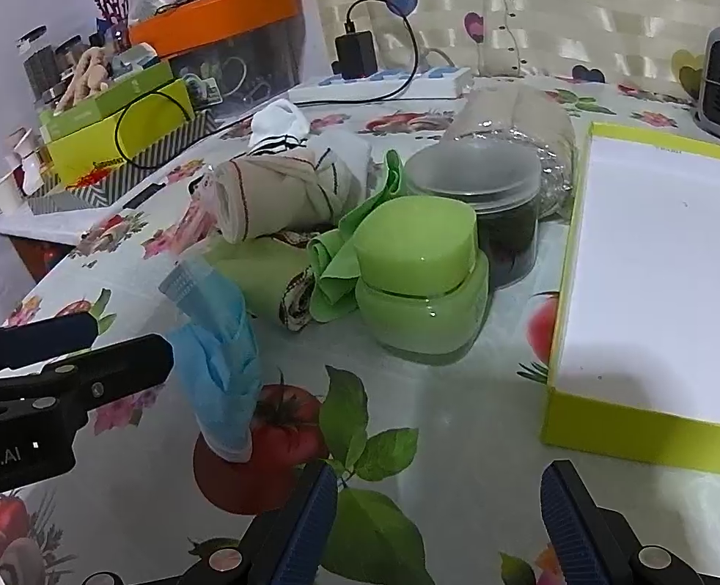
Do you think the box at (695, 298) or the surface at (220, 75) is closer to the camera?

the box at (695, 298)

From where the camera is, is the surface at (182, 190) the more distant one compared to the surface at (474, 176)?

yep

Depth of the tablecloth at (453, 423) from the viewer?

17.3 cm

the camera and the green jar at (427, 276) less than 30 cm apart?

yep

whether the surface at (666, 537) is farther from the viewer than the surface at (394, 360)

nope

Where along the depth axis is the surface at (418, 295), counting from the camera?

17.2 cm

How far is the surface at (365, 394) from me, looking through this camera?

19.4 cm

